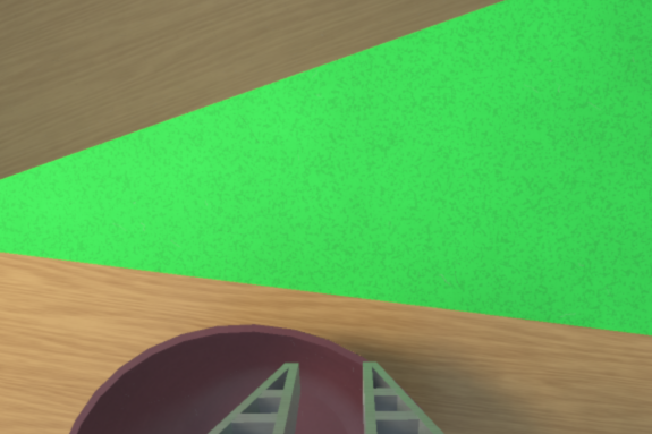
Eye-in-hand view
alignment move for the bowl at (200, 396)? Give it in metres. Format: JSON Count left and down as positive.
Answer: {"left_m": 0.074, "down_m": 0.077}
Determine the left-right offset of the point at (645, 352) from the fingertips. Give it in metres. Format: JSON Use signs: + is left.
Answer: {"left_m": -0.156}
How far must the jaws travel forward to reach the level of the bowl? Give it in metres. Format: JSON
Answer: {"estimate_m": 0.070}
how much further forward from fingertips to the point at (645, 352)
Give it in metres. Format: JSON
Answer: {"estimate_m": 0.070}
